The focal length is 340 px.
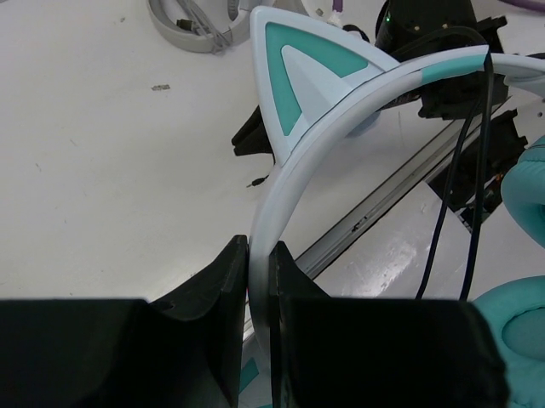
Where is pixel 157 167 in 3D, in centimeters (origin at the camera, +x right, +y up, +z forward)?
(-18.9, 6.5, 55.0)

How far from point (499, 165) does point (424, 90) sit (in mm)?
282

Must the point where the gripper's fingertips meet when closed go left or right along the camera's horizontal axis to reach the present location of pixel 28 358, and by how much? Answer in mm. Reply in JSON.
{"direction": "left", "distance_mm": 17}

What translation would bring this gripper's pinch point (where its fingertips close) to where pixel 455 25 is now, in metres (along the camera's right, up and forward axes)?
(0.149, 0.159, 0.109)

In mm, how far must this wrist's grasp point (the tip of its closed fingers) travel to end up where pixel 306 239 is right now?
407

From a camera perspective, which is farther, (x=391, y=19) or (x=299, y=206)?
(x=299, y=206)

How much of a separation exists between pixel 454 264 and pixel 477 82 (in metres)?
0.351

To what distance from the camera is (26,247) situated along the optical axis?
0.487m

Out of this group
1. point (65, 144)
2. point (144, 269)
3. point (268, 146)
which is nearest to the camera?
point (268, 146)

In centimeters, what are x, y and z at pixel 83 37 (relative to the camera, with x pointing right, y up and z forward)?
(-34.3, 30.7, 59.9)

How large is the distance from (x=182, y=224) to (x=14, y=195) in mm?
258

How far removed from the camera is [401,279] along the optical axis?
0.546 meters

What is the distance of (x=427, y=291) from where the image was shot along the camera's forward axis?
1.791ft

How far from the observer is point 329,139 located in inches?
4.57

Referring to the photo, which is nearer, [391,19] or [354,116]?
[354,116]

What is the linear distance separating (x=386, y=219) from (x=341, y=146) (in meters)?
0.152

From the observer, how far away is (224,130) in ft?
1.922

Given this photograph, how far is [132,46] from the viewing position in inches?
23.96

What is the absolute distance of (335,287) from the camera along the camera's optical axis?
0.528 m

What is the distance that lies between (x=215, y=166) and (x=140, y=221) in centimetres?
15.0

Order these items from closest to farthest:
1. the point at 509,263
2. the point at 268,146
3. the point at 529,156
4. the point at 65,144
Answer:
1. the point at 529,156
2. the point at 268,146
3. the point at 65,144
4. the point at 509,263

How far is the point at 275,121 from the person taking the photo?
0.375ft

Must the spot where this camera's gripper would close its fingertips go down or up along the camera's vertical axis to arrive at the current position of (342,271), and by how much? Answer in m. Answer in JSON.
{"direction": "down", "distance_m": 0.087}

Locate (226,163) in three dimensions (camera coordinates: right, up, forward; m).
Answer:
(-0.079, 0.074, 0.568)

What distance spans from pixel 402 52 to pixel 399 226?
36.1 cm

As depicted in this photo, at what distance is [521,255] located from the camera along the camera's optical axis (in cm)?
58.9
